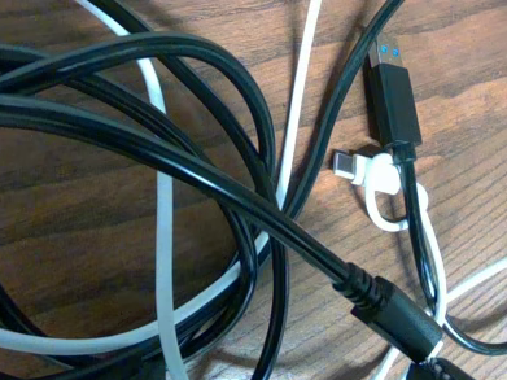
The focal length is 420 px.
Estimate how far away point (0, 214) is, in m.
0.10
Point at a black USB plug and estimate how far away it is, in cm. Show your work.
Position in the image: (389, 78)
Opposite edges: (369, 96), (411, 87)
Apparent size = sqrt((411 - 369)^2 + (96 - 87)^2) = 43 px
Physical size ≈ 1.5 cm
Depth = focal length * physical size / apparent size = 420 * 1.5 / 43 = 14.7 cm
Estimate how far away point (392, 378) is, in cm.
14.7
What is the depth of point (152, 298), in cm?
11.2
